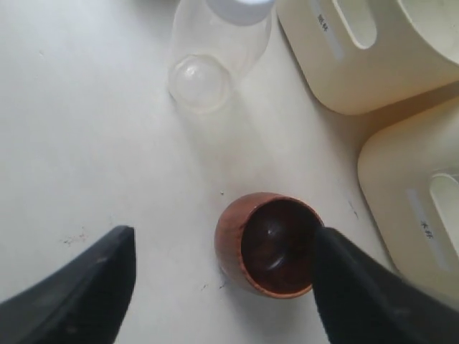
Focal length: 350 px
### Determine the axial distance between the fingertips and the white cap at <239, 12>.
About 0.090 metres.

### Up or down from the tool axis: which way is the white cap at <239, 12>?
Up.

